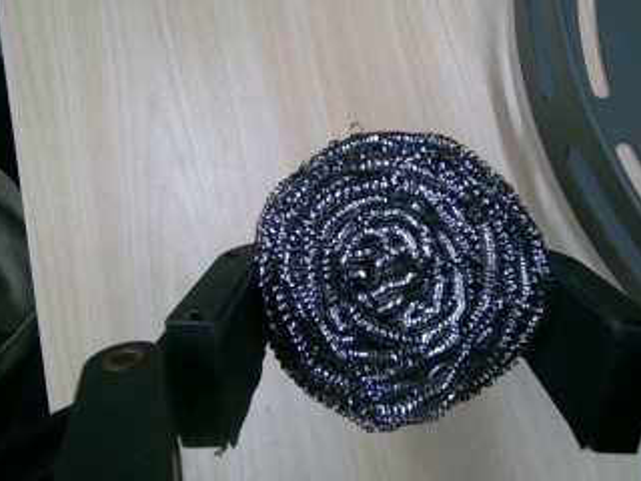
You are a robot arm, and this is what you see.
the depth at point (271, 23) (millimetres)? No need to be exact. around 205 millimeters
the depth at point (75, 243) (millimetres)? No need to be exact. around 205 millimeters
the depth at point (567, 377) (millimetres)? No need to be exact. around 72 millimeters
